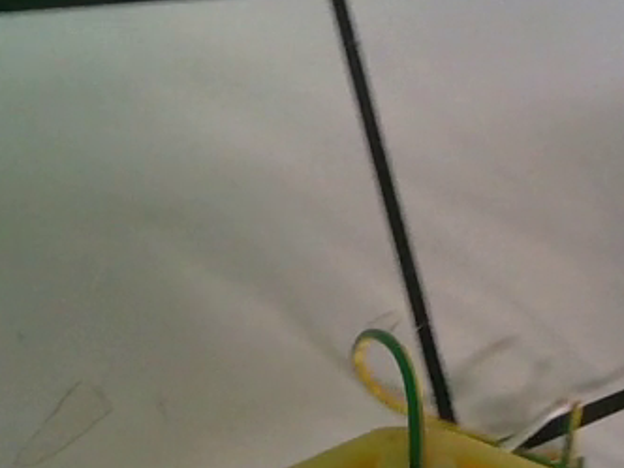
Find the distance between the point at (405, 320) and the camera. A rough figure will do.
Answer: 6 inches
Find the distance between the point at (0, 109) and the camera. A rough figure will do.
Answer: 5 inches
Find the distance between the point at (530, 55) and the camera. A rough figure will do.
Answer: 6 inches
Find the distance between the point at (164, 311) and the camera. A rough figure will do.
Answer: 5 inches
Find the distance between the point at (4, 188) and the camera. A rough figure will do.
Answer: 5 inches
